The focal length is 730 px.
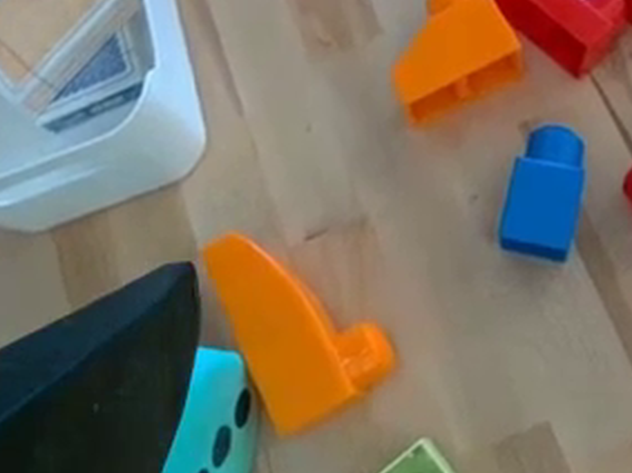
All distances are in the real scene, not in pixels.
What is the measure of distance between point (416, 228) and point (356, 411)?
3.60 inches

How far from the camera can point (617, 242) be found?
1.079ft

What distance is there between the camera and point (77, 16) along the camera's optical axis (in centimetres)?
39.6

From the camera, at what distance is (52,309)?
1.344 ft

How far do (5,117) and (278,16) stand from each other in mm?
169

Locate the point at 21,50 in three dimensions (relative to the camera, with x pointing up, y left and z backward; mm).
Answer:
(100, 155, -401)

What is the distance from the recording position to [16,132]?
436 millimetres

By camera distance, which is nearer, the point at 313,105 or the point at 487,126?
the point at 487,126

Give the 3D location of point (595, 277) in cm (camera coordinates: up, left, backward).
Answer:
(-1.9, -13.0, -32.8)

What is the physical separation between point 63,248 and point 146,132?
9.9 cm

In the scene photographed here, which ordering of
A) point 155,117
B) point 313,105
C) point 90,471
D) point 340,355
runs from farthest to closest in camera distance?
point 313,105 → point 155,117 → point 340,355 → point 90,471

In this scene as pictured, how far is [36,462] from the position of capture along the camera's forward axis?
72 mm

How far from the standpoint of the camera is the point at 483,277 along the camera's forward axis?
1.129 ft

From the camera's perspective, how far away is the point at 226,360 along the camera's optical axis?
330 mm

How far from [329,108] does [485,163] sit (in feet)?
0.295

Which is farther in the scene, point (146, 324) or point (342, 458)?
point (342, 458)

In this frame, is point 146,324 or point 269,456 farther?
point 269,456

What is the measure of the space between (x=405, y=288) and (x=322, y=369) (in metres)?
0.059

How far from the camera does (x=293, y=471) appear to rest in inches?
13.82

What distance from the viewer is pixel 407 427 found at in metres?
0.340

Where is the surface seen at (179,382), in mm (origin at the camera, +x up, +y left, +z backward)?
(-19, 18, -103)

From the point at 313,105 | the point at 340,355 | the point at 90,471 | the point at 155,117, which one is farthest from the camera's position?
the point at 313,105

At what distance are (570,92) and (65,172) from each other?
25.0cm
